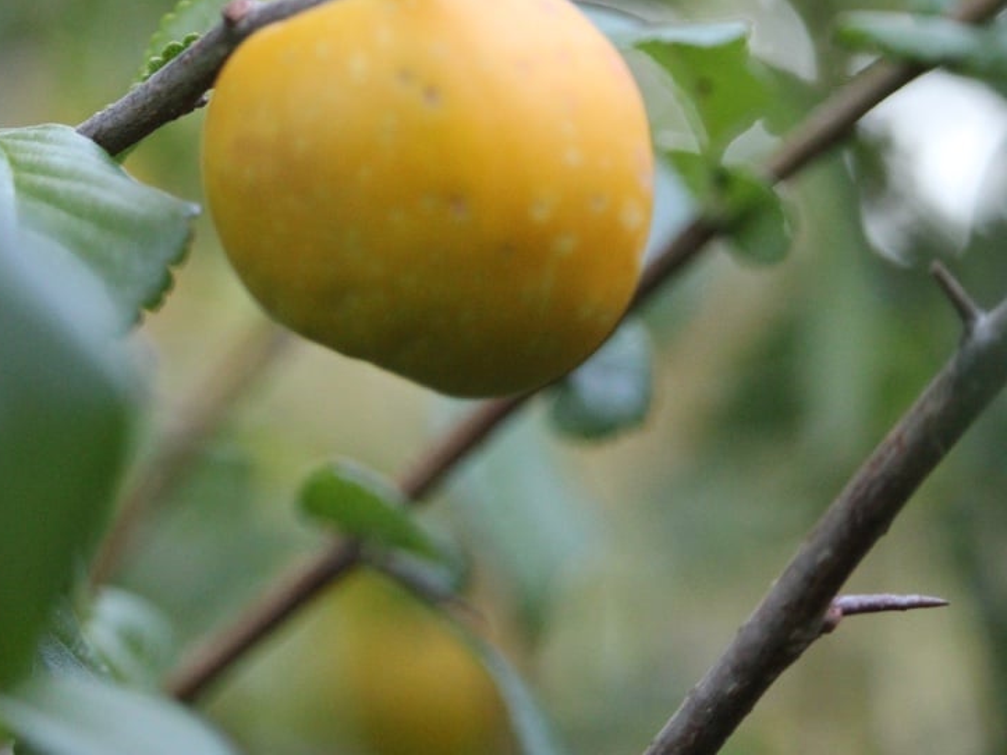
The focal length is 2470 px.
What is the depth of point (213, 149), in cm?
21.3
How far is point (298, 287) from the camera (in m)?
0.209
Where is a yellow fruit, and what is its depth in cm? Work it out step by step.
Pixel: (436, 177)
Edges: (215, 89), (637, 257)
Apparent span = √((637 − 215)² + (257 − 89)²) = 454 px
Physical span ≈ 3.8 cm
Distance = focal length × physical span ÷ apparent span = 2470 × 3.8 ÷ 454 = 20.7 cm
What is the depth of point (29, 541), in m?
0.156
